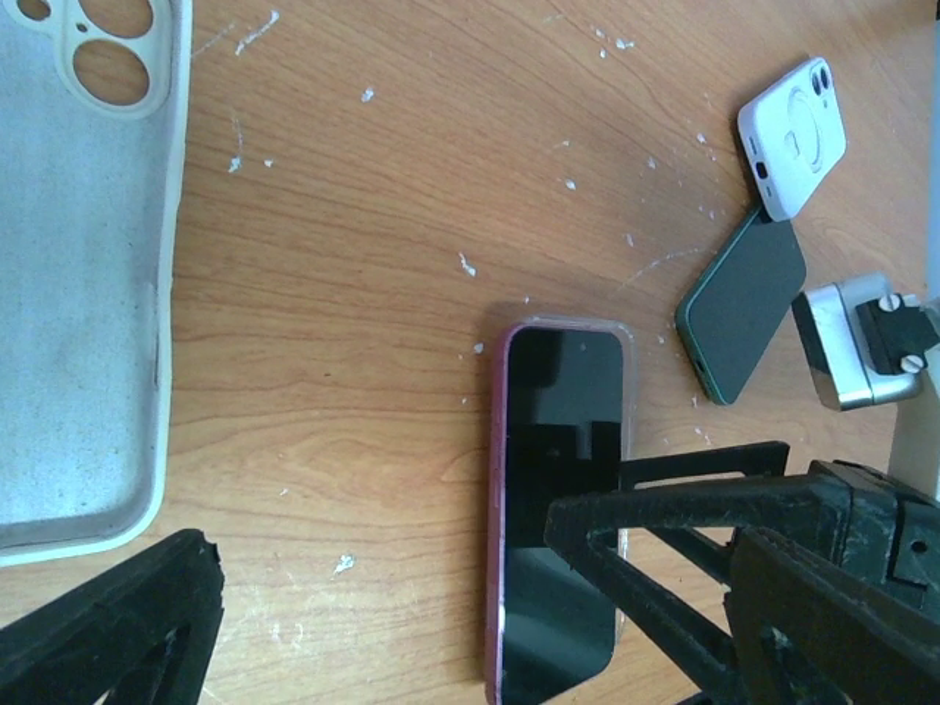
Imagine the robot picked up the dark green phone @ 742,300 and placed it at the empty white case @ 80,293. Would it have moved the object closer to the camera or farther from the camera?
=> closer
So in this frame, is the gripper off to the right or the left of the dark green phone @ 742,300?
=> left
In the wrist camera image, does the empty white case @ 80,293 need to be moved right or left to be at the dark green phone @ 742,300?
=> right
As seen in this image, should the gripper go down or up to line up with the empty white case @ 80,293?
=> up
